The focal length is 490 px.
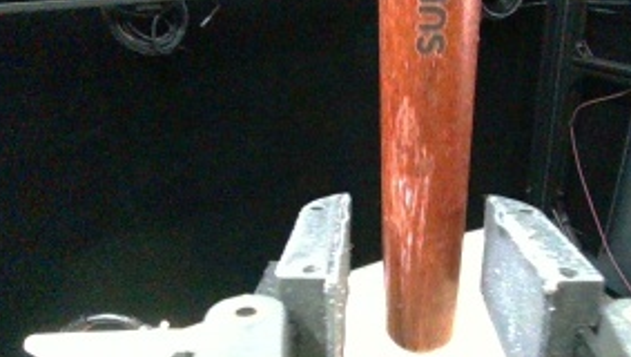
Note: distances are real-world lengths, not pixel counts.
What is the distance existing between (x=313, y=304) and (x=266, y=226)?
1064 millimetres

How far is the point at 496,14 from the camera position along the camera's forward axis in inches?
45.42

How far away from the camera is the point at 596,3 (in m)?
1.184

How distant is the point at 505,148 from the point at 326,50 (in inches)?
25.04

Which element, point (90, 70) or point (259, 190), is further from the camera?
point (259, 190)

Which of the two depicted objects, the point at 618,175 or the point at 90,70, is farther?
the point at 618,175

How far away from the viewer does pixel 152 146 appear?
3.228 feet

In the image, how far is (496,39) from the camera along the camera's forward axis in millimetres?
1212

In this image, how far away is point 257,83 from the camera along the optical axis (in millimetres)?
1008

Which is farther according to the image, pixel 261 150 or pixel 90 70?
pixel 261 150

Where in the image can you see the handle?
(431, 99)

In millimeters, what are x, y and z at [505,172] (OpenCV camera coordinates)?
(560, -17, 1382)

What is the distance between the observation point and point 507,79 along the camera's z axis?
126.8cm

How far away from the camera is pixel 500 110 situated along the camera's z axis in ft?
4.260

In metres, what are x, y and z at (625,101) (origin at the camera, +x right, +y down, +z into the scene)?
(0.788, -0.198, 1.159)

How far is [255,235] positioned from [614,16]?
1037 mm

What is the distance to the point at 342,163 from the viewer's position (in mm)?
1140

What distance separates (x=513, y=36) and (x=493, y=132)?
0.258m
